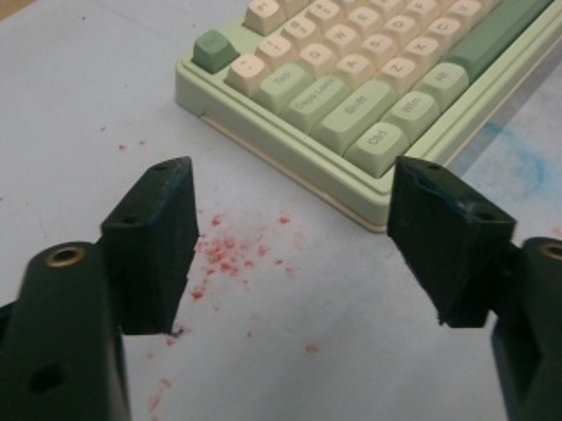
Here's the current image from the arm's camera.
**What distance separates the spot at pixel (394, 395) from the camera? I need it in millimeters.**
~130 millimeters

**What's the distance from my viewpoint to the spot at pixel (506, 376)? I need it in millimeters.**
~72 millimeters

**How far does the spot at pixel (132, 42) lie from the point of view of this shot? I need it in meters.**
~0.276 meters

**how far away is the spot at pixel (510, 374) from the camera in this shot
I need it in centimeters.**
~7.1 centimeters

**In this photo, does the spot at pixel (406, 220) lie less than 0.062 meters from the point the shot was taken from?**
No

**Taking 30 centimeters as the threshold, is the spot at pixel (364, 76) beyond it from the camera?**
No

